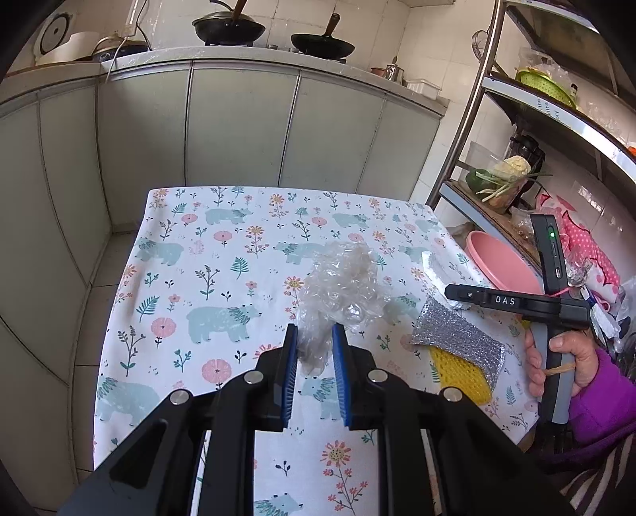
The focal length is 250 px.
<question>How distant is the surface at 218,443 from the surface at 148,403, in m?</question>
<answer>0.13 m</answer>
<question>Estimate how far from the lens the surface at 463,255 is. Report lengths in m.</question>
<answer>0.37 m</answer>
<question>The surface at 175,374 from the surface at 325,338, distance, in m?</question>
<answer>0.12 m</answer>
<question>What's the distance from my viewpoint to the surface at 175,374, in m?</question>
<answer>0.15 m</answer>
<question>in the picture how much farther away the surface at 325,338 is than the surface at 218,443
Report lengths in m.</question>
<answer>0.08 m</answer>
